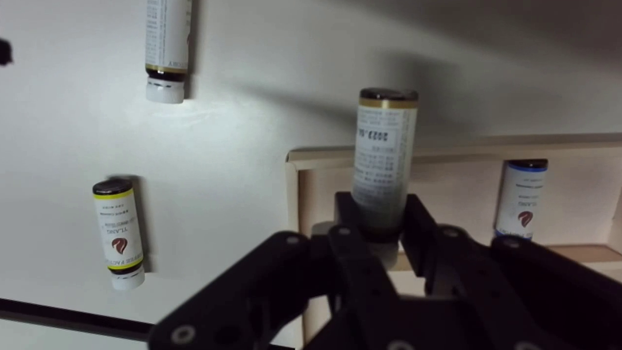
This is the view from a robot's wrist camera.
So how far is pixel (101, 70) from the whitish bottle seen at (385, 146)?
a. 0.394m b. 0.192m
b
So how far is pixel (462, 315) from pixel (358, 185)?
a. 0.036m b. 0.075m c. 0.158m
b
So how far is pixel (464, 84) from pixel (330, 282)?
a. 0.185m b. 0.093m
a
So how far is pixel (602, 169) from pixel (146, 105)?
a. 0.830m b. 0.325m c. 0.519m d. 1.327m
b
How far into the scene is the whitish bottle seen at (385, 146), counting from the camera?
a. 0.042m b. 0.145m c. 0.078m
b
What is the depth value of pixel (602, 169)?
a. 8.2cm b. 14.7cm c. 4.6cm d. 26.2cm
d
